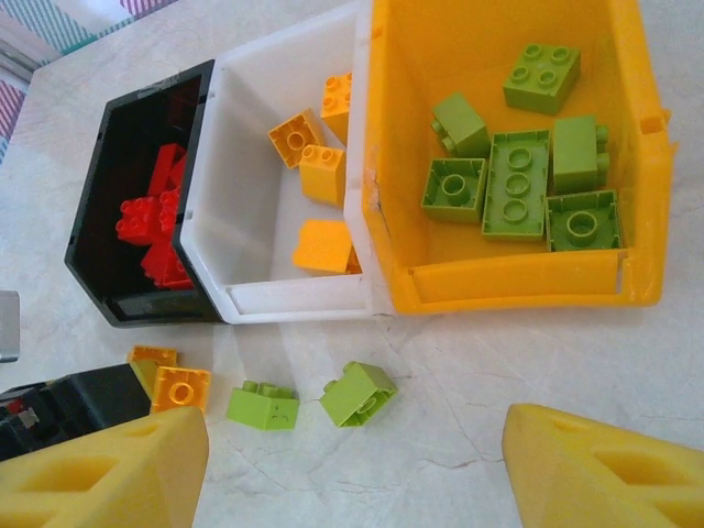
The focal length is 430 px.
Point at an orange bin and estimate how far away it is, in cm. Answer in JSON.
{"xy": [441, 48], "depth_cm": 26.5}
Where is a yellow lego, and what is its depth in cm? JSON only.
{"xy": [321, 165], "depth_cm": 28.8}
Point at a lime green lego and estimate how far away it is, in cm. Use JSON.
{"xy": [543, 77], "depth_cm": 24.3}
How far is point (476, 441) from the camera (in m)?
0.23
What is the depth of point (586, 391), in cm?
20.9
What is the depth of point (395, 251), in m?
0.21
